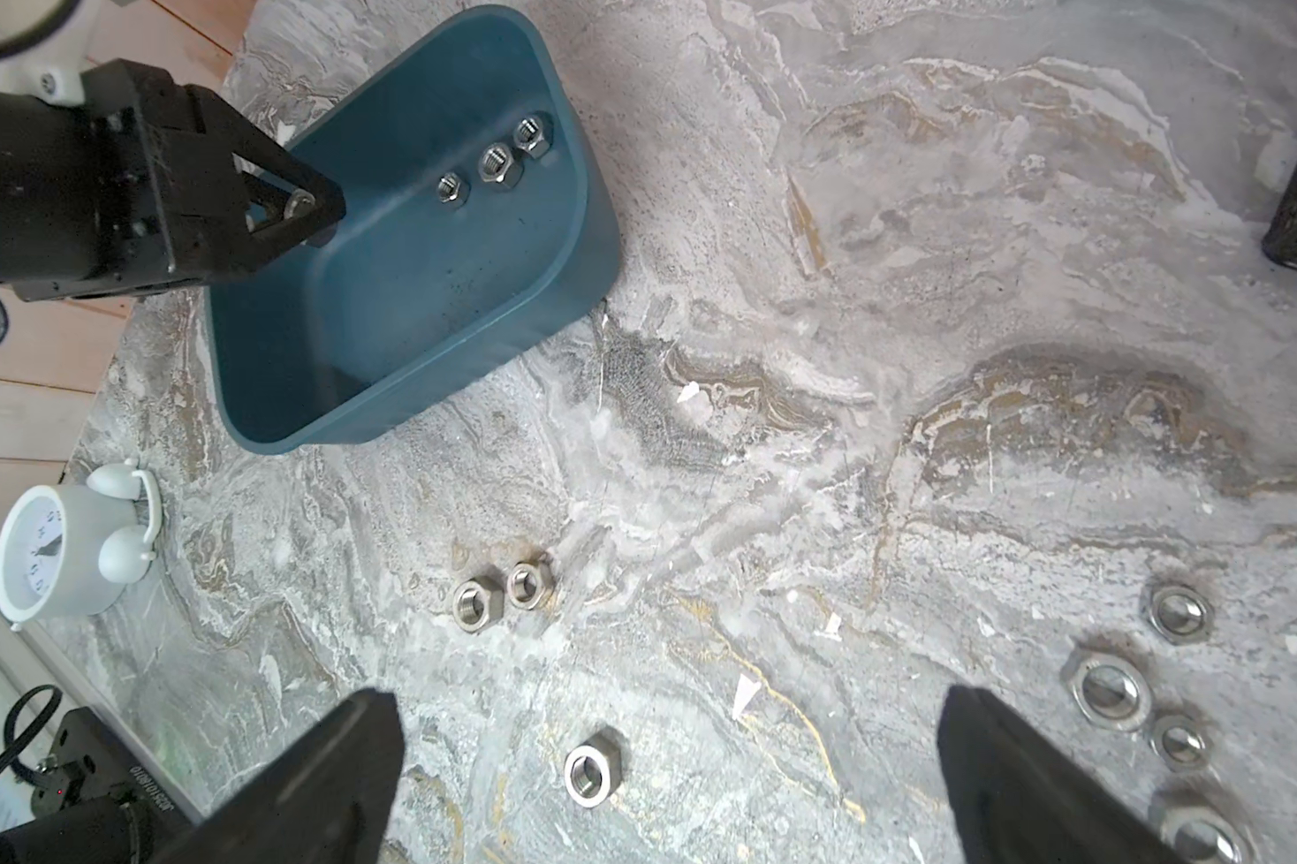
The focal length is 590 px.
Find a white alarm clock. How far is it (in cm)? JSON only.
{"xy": [75, 549], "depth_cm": 39.7}
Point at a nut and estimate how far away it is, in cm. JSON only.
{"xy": [475, 607], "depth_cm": 32.3}
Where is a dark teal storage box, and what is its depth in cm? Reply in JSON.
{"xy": [382, 320], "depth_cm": 38.2}
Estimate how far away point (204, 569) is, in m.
0.40
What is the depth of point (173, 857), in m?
0.06
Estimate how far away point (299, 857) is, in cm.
7.2
